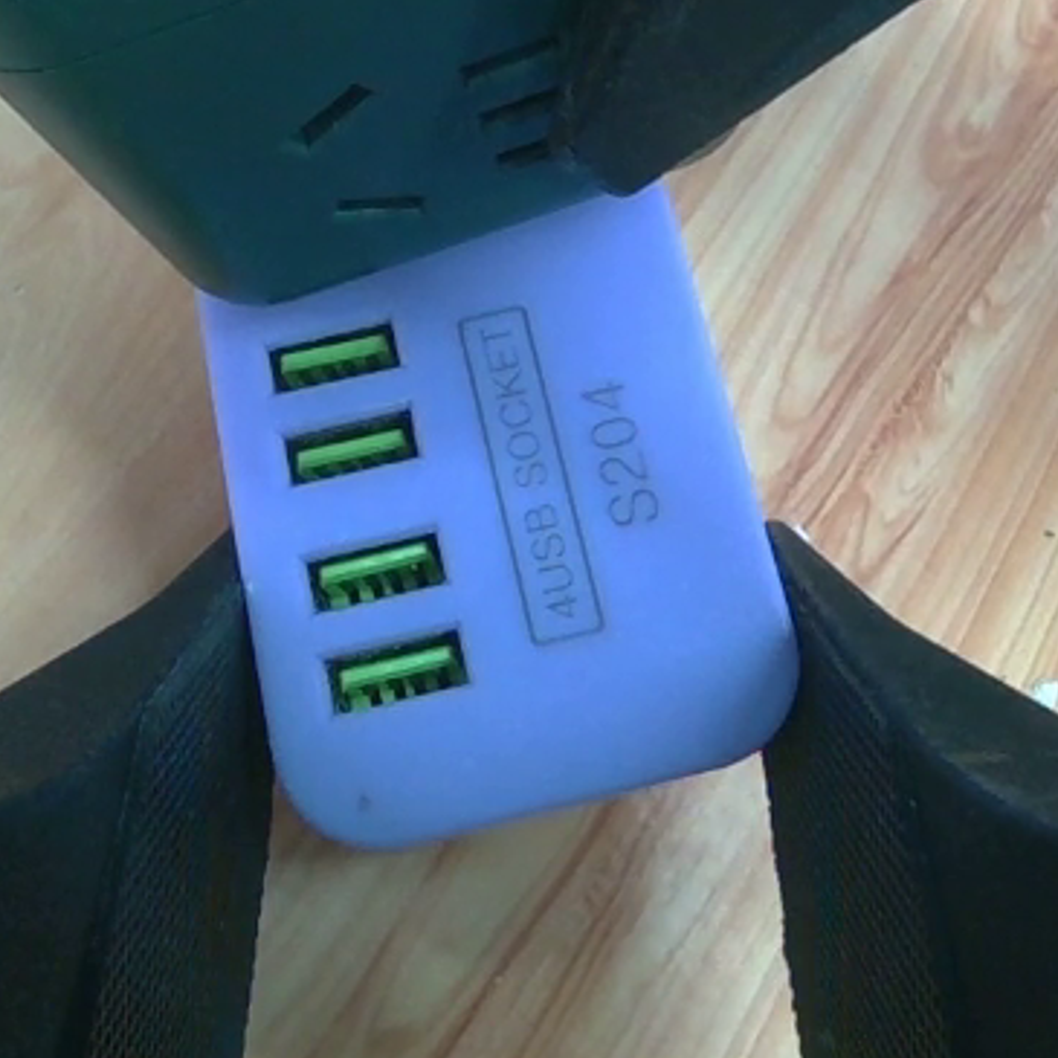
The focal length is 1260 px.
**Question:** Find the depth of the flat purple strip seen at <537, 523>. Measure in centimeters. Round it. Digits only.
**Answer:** 12

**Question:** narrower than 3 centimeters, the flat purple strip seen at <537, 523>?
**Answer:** nope

